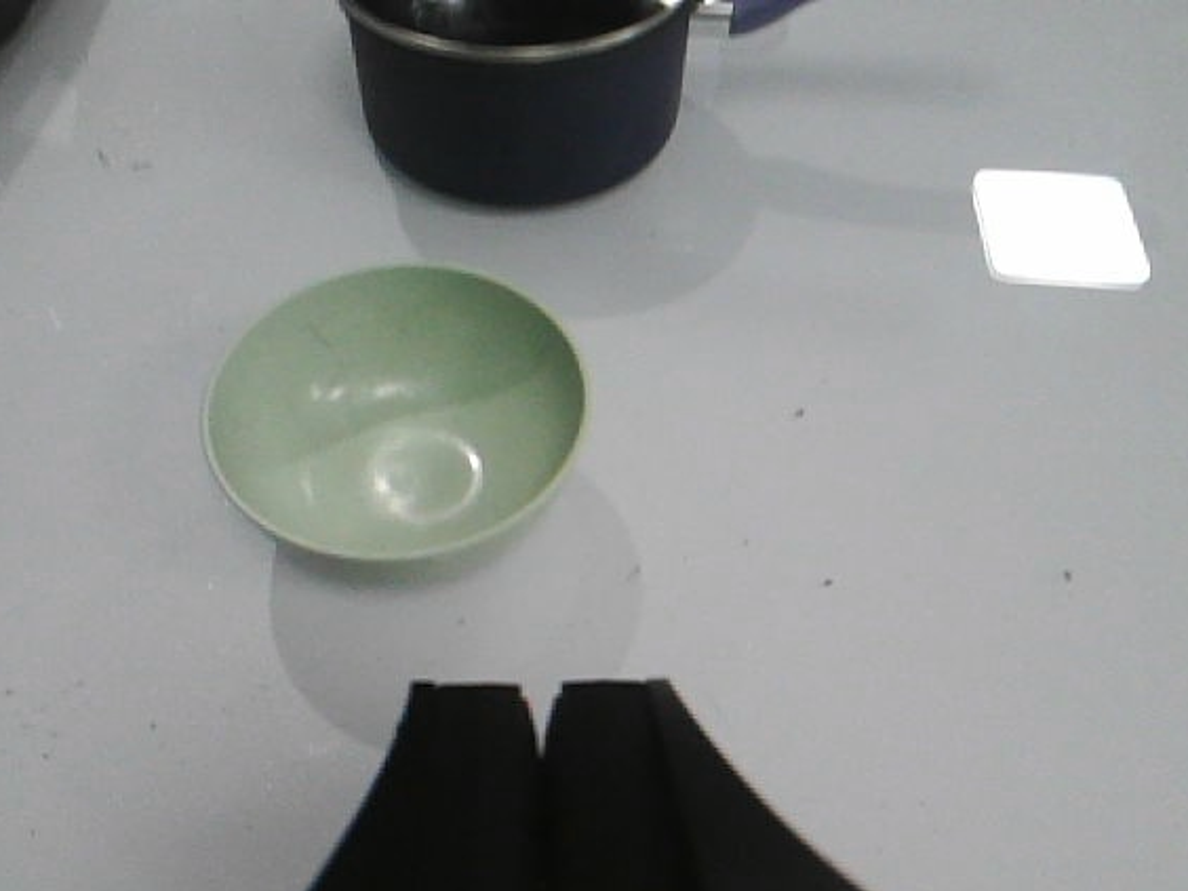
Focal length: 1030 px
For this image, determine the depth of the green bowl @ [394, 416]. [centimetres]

43.5 centimetres.

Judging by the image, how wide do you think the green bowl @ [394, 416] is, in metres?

0.135 metres.

